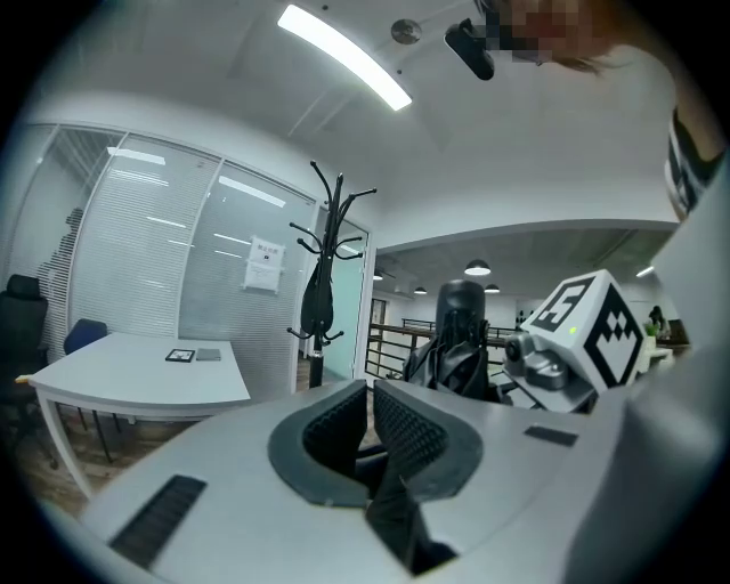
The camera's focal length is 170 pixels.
Q: please estimate depth for the spot at pixel column 343, row 228
Use a full sentence.
A: The spot at pixel column 343, row 228 appears at a camera distance of 2.45 metres.
Q: Is the spot at pixel column 396, row 441 nearer than 0.14 metres to the camera or not? Answer yes or no.
A: Yes.
Q: Pick the nearer of the spot at pixel column 300, row 175 and the spot at pixel column 215, row 212. Use a full sentence.
A: Weighing the spot at pixel column 300, row 175 against the spot at pixel column 215, row 212 for camera distance, the nearer is the spot at pixel column 215, row 212.
